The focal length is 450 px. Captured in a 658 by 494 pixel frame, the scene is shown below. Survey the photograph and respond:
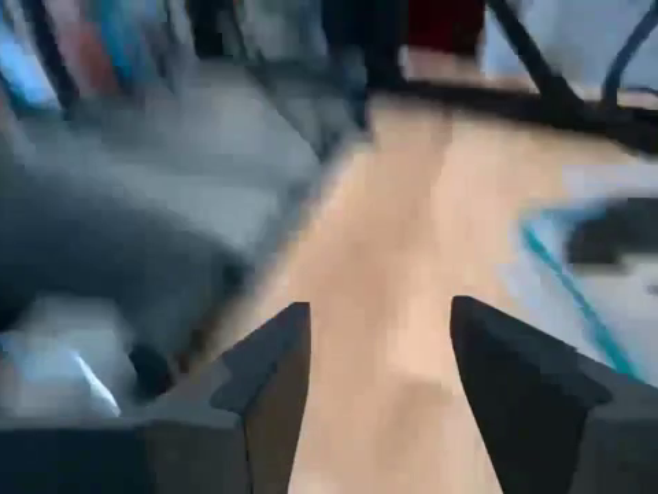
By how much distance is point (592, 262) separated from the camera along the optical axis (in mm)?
198

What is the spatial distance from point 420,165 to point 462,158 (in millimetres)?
45

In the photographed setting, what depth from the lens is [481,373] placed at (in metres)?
0.087

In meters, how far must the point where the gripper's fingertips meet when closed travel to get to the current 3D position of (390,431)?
0.118

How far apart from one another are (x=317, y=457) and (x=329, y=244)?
126 millimetres

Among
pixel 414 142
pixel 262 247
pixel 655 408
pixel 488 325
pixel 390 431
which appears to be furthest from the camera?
pixel 414 142

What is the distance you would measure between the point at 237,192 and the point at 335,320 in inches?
4.47

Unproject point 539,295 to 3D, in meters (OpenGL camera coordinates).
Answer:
(0.137, -0.031, -0.283)

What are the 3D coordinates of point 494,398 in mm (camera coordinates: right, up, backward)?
(31, -28, -82)

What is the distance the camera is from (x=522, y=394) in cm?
7.1

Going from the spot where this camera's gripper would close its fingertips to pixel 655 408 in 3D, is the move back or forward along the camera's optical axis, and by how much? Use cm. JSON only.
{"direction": "back", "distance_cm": 5.1}

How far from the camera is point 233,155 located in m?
0.323

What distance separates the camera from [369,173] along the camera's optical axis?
334 mm

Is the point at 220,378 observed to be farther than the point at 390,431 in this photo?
No

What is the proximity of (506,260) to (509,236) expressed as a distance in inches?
0.99

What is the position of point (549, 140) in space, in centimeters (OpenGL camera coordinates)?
(21.2, 10.2, -41.9)

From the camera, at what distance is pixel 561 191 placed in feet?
1.200

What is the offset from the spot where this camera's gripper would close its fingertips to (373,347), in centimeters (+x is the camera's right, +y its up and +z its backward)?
(0.9, -3.4, -12.5)

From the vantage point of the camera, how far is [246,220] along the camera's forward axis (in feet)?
0.918

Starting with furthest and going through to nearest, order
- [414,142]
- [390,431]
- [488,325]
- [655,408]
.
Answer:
1. [414,142]
2. [390,431]
3. [488,325]
4. [655,408]

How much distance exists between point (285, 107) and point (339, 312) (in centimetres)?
20.7

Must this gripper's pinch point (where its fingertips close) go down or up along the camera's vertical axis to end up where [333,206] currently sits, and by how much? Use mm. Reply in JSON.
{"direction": "up", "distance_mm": 46}

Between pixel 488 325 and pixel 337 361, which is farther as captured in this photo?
pixel 337 361

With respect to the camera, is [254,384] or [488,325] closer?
[254,384]

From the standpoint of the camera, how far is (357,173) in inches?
13.04

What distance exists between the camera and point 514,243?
312mm

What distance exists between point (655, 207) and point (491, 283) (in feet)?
0.365
